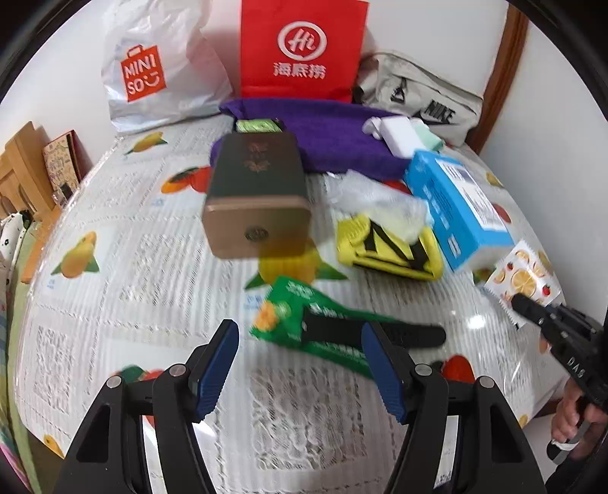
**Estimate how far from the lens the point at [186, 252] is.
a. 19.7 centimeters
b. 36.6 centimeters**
a

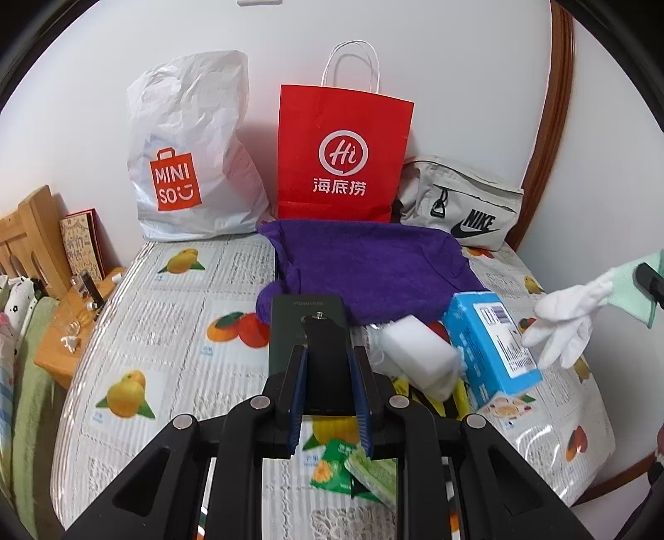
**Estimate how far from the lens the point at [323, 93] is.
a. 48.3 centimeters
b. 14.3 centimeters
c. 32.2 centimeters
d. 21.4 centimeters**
c

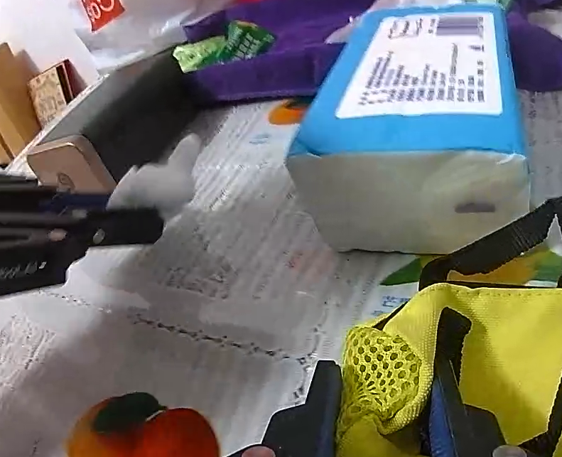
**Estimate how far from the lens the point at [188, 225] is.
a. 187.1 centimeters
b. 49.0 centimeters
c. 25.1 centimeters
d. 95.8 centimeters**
c

